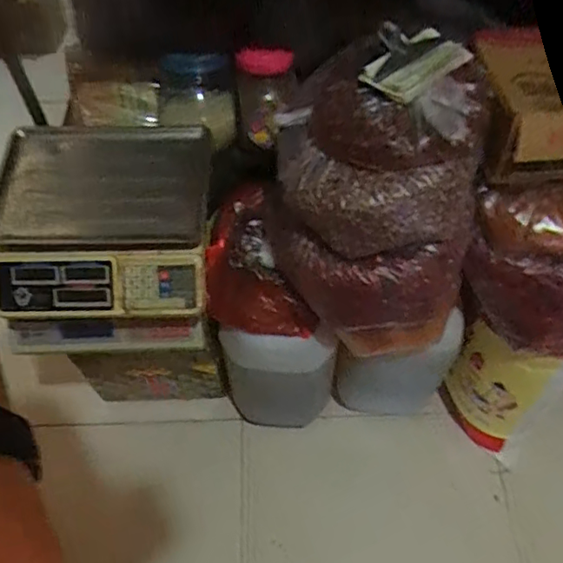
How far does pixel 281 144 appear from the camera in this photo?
36.49 inches

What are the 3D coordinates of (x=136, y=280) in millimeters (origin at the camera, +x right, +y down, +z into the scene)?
(-225, -2, 866)

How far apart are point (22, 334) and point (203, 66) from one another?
2.106ft

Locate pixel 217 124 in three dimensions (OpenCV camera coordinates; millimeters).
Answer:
(-124, -304, 1083)

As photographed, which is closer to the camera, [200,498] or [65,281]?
[65,281]

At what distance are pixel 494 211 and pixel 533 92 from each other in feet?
0.610

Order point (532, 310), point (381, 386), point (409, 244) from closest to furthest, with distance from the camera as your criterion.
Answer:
point (409, 244) < point (532, 310) < point (381, 386)

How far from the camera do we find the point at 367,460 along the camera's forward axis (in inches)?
53.90

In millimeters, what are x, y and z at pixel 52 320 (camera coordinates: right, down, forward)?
(-369, 62, 899)

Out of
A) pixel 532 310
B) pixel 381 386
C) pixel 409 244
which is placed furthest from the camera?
pixel 381 386

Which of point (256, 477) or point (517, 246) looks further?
point (256, 477)

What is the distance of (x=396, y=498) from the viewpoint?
1354 millimetres

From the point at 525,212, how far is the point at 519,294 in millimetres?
140

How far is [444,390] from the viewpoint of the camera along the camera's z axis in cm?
127.3

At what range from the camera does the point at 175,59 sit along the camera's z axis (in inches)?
42.16

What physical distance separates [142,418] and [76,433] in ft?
0.511

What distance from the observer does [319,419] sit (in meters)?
1.361

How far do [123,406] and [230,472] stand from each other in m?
0.306

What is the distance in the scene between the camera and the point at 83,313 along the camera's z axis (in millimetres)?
858

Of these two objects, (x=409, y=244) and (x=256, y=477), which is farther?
(x=256, y=477)

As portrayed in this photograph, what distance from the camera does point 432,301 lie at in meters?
0.880

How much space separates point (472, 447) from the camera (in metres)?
1.343

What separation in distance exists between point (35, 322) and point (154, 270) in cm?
21.8
